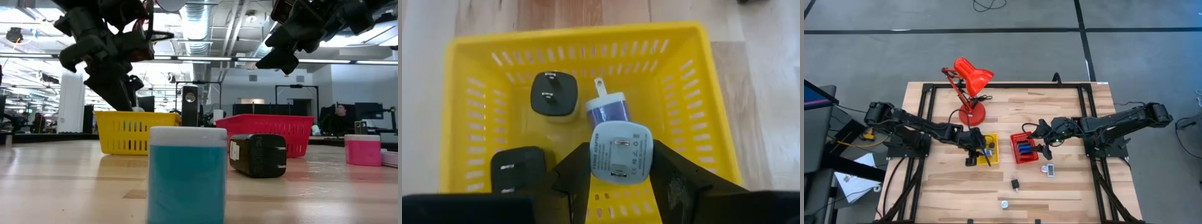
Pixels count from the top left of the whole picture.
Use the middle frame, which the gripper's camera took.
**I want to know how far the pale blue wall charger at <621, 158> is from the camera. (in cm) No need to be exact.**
roughly 10 centimeters

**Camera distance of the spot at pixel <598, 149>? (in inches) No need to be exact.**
roughly 4 inches

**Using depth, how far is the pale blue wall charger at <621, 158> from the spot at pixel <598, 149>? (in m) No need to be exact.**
roughly 0.01 meters

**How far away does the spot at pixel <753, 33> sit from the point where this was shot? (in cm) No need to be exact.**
roughly 19 centimeters

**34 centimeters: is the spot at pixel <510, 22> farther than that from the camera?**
no

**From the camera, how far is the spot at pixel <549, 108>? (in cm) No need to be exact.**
roughly 13 centimeters

